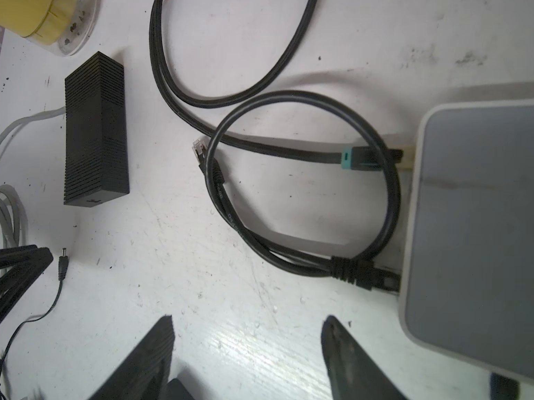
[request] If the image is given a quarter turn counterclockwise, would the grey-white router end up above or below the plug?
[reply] Above.
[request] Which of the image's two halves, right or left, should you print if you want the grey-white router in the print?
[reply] Right.
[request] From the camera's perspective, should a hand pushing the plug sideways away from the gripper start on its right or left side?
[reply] Right.
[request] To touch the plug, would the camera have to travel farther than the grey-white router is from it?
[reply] Yes.
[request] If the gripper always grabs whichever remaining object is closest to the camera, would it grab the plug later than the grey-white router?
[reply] Yes.
